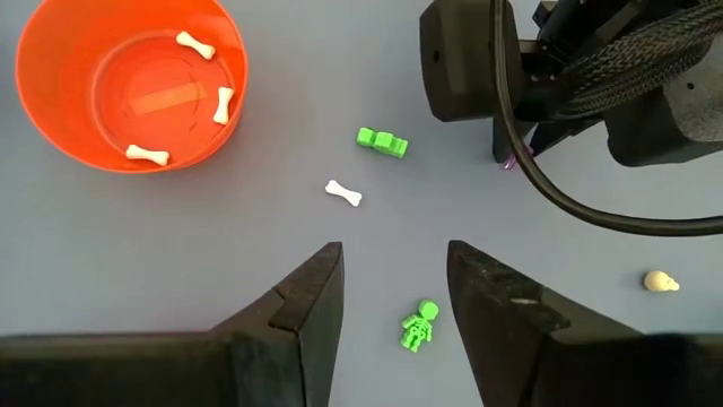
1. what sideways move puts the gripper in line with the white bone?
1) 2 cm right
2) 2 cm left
2
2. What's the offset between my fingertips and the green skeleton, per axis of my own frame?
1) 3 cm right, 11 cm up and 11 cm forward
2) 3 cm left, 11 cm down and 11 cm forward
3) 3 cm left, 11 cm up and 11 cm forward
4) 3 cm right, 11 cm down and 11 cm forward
4
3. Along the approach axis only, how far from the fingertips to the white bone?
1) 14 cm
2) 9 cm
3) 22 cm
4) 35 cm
1
